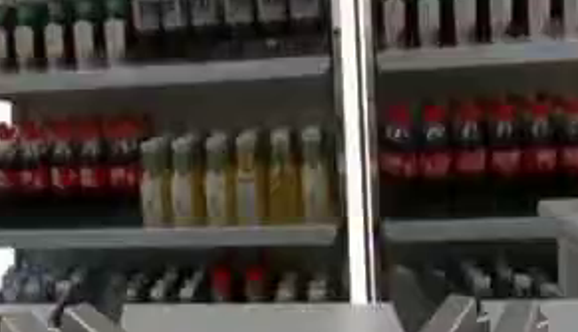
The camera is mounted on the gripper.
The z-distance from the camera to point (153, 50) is 4.9 feet.
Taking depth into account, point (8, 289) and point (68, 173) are 1.0 feet apart.
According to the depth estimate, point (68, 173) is 4.8 feet from the camera.
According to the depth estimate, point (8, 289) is 5.0 feet from the camera.
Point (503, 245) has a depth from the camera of 5.2 feet.
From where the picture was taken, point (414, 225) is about 4.6 feet away.
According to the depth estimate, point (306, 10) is 4.7 feet from the camera.
